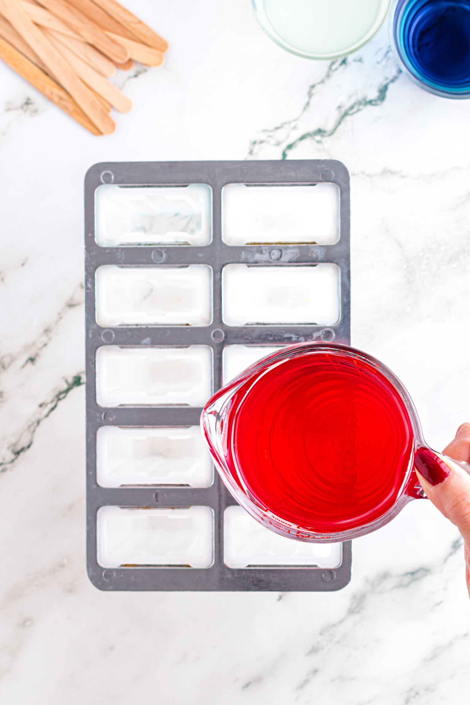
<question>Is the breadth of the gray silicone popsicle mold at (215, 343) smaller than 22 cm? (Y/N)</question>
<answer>Y.</answer>
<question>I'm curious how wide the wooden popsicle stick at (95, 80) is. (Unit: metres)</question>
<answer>0.010 m.</answer>
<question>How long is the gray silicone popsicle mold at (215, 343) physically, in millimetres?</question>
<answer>232 mm.</answer>
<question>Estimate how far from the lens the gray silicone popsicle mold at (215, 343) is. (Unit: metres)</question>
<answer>0.340 m.</answer>
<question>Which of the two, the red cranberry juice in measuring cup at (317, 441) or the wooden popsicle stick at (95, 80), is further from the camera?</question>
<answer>The wooden popsicle stick.</answer>
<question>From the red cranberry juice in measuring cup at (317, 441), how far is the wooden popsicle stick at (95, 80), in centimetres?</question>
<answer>26.7 cm.</answer>
